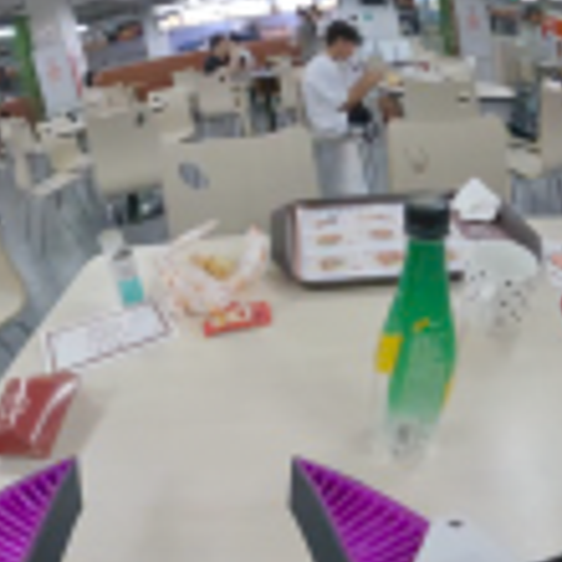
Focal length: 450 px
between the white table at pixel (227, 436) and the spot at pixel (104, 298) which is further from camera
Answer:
The spot at pixel (104, 298)
